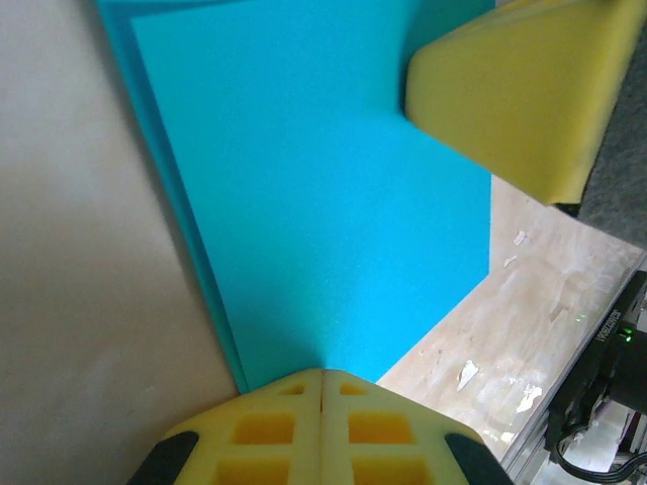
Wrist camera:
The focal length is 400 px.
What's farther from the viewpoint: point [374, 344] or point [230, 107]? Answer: Point [374, 344] sits farther back.
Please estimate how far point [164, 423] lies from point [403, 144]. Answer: They're about 74 mm apart.
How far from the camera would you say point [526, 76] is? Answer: 64 mm.
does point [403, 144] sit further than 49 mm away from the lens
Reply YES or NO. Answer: YES
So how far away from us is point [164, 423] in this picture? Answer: It's 69 mm away.
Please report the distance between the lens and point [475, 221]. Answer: 123 mm.
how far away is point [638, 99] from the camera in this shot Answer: The camera is 58 mm from point [638, 99].
